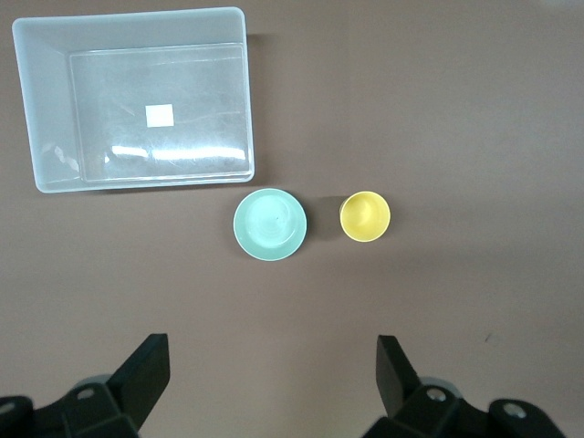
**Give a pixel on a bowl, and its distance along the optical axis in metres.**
(270, 224), 0.619 m

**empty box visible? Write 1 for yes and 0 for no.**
1

